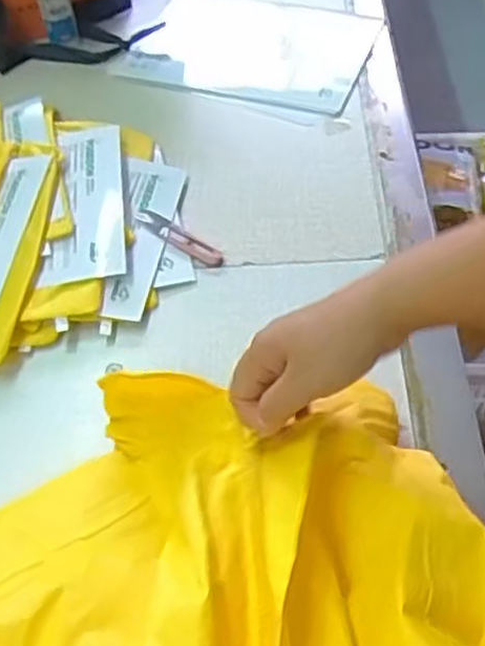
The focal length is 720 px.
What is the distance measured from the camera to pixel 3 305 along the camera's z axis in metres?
0.65

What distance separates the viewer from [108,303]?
65.2cm

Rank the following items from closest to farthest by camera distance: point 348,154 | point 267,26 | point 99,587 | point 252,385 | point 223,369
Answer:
1. point 99,587
2. point 252,385
3. point 223,369
4. point 348,154
5. point 267,26

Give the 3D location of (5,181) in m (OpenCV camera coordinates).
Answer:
(-0.239, -0.142, 0.734)

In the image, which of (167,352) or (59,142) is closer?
(167,352)

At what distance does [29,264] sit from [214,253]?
0.570 ft

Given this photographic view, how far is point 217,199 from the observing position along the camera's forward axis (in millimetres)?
754

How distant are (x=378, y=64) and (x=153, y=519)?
25.82 inches

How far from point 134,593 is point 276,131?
0.57 metres

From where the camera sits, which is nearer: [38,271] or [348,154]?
[38,271]

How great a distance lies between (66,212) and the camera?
0.71 metres

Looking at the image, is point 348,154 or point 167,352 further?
point 348,154

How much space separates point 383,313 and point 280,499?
0.12m

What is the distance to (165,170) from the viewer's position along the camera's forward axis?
77.4 centimetres

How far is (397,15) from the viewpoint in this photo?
225.2 cm

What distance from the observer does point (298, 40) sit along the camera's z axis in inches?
46.01

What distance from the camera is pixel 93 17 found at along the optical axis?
97.6 centimetres

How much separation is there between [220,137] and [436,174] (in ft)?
2.41

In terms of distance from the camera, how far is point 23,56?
948 mm

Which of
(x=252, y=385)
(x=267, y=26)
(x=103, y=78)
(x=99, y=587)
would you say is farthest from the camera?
(x=267, y=26)

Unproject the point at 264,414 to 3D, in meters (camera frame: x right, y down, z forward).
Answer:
(0.013, 0.055, 0.430)

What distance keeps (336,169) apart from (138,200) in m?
0.21

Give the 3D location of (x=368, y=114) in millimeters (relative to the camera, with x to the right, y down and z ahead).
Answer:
(143, -236, 836)
